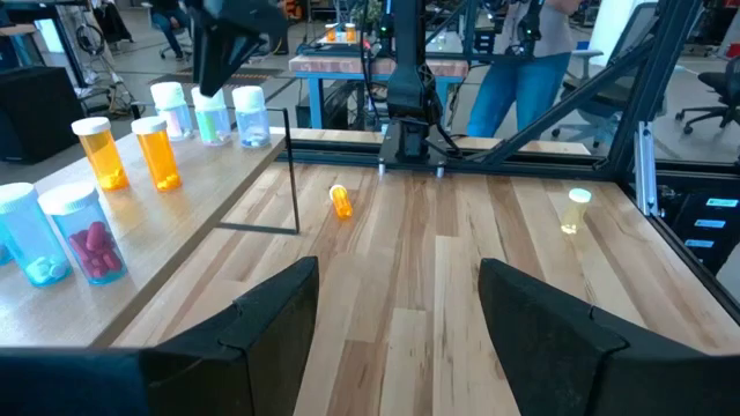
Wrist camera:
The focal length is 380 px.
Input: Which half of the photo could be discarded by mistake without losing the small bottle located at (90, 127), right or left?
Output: right
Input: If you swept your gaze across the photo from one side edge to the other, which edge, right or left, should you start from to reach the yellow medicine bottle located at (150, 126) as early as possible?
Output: left
